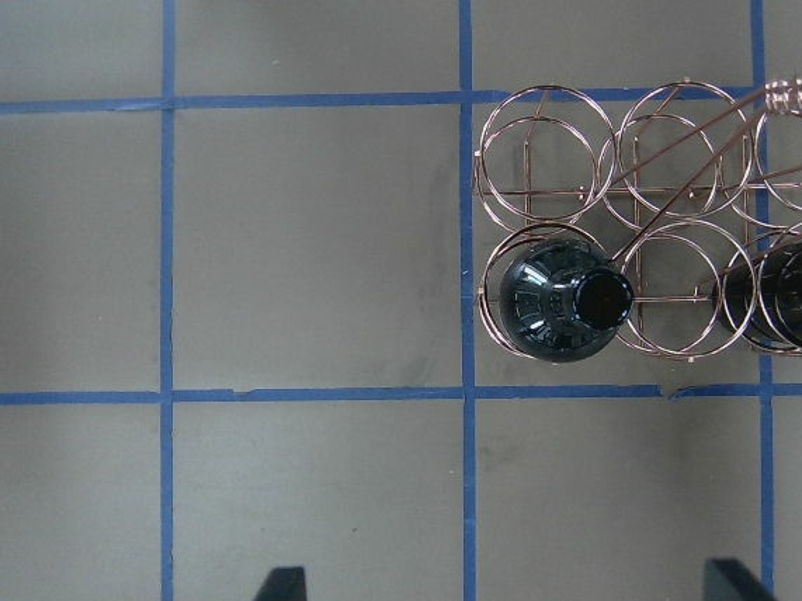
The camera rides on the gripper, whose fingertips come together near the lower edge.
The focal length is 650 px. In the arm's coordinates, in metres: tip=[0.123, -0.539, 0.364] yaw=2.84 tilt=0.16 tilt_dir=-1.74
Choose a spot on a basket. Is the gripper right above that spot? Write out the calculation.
Basket: pixel (660, 195)
Where the gripper would land: (479, 437)
Error right in the image ≈ 0.149 m
Error up in the image ≈ 0.192 m
Image right, in the arm's axes = (cos(yaw), sin(yaw)) = (cos(2.84), sin(2.84)) = (-0.955, 0.297)
Image up, in the arm's axes = (-sin(yaw), cos(yaw)) = (-0.297, -0.955)
Move = error right × image right + error up × image up = 0.149 × (-0.955, 0.297) + 0.192 × (-0.297, -0.955) = (-0.199, -0.139) m
Target = tip + move = (0.123, -0.539) + (-0.199, -0.139) = (-0.076, -0.678) m
Distance to move = √((-0.199)² + (-0.139)²) = 0.243 m
Lined up (within 0.02 m)? 0.243 ≥ 0.02, so no
